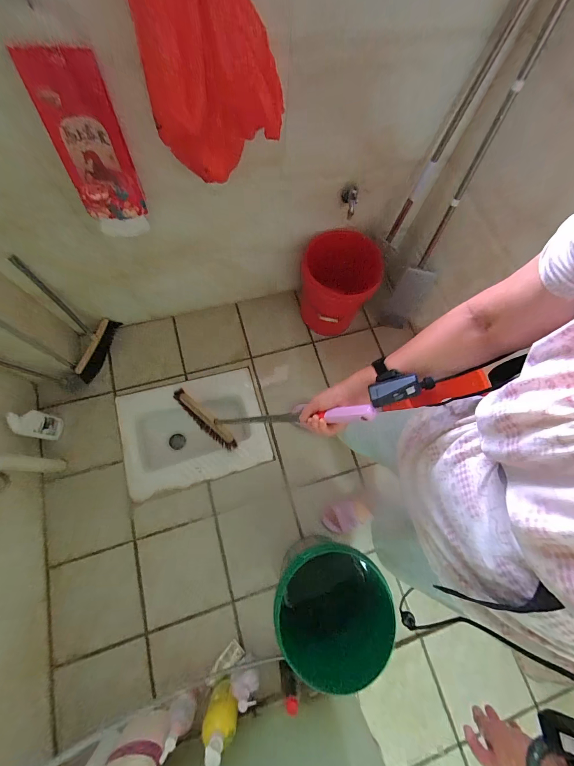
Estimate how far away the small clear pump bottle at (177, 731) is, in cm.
85.1
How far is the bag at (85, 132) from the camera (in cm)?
65.8
